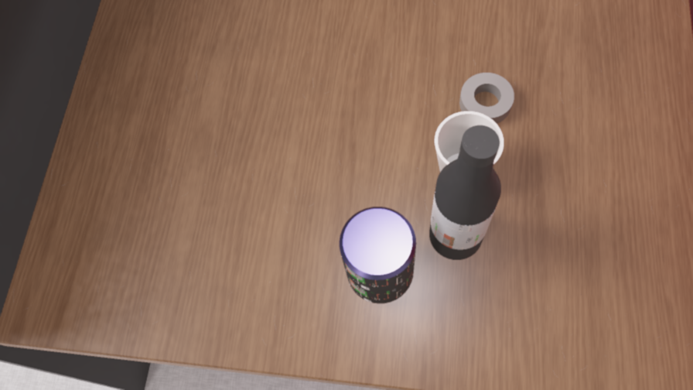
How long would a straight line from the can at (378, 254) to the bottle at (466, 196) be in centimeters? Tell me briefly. About 10.3 cm, straight-line.
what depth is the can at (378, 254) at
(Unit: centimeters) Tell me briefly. About 60.2 cm.
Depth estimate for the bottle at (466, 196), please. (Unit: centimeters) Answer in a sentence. It's roughly 56.0 cm from the lens.
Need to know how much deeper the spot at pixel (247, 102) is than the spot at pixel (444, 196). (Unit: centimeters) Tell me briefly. 22.5 cm behind.
